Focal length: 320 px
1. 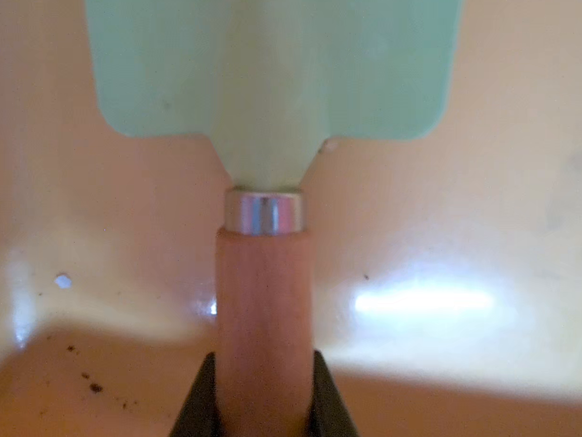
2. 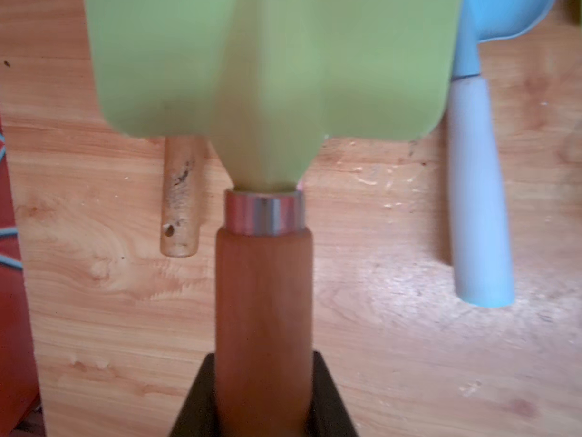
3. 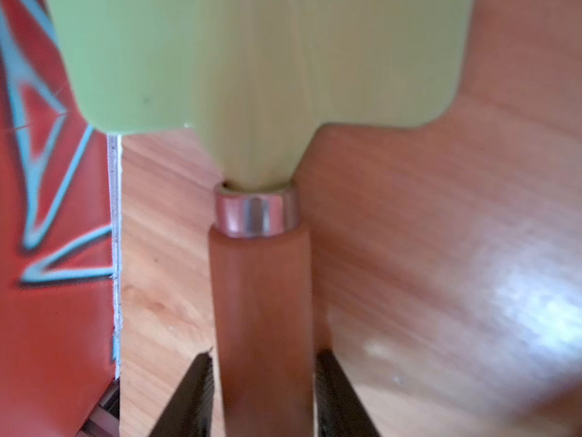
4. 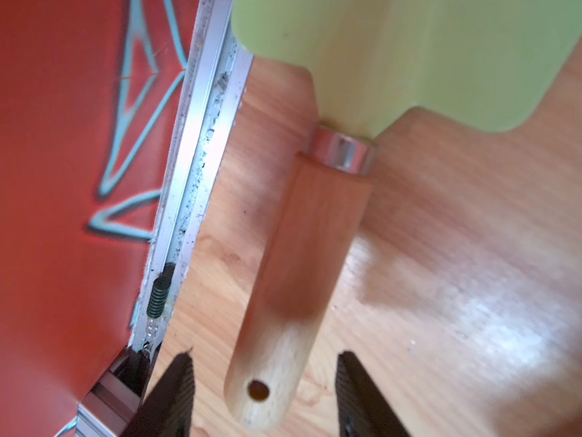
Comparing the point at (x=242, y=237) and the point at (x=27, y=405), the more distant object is the point at (x=27, y=405).
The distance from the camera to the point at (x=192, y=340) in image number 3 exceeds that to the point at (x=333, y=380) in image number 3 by 0.035 m.
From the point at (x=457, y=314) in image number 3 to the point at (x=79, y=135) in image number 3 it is 0.150 m.
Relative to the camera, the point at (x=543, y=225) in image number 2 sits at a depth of 0.183 m.
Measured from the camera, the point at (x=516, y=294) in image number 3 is 0.071 m away.
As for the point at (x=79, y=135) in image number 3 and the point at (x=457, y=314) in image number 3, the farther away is the point at (x=79, y=135) in image number 3.
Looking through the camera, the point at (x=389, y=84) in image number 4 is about 0.078 m away.
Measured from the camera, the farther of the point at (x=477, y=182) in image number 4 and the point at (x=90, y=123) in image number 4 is the point at (x=90, y=123) in image number 4.
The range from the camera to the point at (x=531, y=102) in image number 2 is 0.166 m.
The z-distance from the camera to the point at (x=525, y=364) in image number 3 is 0.079 m.
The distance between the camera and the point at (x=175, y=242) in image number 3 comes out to 0.099 m.
